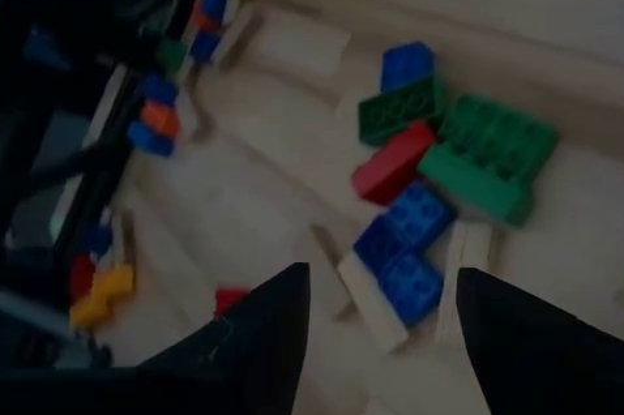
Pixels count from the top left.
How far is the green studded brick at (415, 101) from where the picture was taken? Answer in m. 0.289
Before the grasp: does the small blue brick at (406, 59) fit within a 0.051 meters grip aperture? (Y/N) Y.
